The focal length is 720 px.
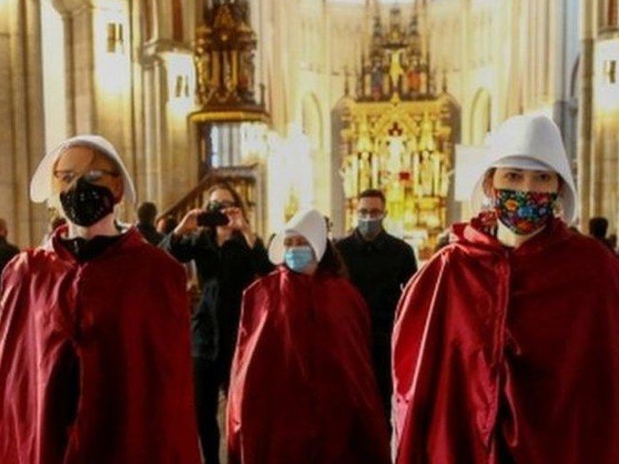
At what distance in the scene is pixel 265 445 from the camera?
3.75 meters

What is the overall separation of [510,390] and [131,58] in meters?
12.4

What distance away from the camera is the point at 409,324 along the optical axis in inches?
103

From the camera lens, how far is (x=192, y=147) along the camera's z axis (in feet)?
51.4

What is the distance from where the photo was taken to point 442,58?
31.6 m

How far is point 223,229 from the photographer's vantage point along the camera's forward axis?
15.9 feet

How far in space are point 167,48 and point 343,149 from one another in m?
16.3

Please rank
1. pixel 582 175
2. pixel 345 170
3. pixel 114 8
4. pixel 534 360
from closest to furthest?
1. pixel 534 360
2. pixel 114 8
3. pixel 582 175
4. pixel 345 170

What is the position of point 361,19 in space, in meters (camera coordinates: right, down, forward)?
(2.35, -9.52, 32.36)

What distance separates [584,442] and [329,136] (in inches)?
1149

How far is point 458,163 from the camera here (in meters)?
13.6

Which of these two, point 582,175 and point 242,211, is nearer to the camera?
point 242,211

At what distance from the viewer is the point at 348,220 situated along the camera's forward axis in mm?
29505

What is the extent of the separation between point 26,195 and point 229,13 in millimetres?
6935

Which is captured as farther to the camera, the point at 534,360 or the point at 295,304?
the point at 295,304

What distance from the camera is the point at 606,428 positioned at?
2.34m

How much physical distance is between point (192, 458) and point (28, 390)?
2.12 ft

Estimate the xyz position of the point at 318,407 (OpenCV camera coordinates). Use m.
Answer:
(0.04, 0.90, 3.73)

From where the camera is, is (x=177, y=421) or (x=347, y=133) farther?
(x=347, y=133)

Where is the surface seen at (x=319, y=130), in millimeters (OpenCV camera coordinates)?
(452, -4359, 31087)

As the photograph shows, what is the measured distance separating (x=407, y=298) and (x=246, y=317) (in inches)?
60.6

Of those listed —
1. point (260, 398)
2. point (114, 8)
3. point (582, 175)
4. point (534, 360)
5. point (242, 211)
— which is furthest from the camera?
point (582, 175)

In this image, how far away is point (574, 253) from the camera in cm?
238
